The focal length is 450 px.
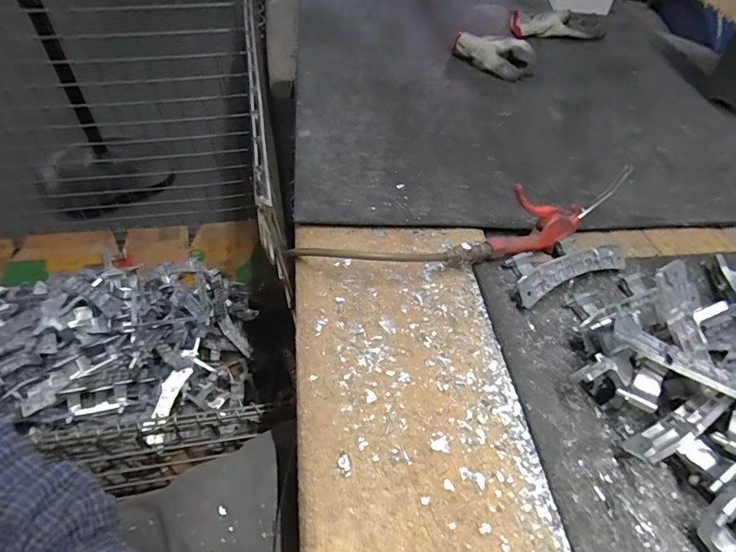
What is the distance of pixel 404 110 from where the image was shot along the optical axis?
0.710 metres

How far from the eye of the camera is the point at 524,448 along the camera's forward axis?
38.4 centimetres

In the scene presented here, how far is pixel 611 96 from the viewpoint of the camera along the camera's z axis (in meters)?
0.801

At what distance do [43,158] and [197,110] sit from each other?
459 millimetres

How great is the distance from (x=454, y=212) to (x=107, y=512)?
0.457 m

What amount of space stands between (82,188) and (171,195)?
24.2 centimetres

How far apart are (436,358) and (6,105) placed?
4.044 ft

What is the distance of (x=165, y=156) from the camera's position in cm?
124.5

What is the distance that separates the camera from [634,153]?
2.255ft

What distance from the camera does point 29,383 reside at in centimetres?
84.1

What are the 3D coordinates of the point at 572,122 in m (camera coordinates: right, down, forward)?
(0.332, -0.249, 0.735)

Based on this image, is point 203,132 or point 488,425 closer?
point 488,425

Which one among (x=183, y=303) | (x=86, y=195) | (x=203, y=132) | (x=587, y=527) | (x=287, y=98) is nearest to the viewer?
(x=587, y=527)

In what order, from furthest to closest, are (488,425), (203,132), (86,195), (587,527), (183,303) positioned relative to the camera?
(86,195), (203,132), (183,303), (488,425), (587,527)

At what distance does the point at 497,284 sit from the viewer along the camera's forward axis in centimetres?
49.8

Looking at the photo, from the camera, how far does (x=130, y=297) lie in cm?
93.1

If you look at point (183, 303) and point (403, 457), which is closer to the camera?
point (403, 457)

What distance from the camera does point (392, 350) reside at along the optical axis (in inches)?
17.27

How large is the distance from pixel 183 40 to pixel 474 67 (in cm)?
66.0

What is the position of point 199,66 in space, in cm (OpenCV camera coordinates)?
(-40.0, -50.0, 107.8)

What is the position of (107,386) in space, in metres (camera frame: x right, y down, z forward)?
(-0.482, 0.205, 0.836)

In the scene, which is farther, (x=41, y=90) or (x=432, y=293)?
(x=41, y=90)

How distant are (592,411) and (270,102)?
2.321 feet
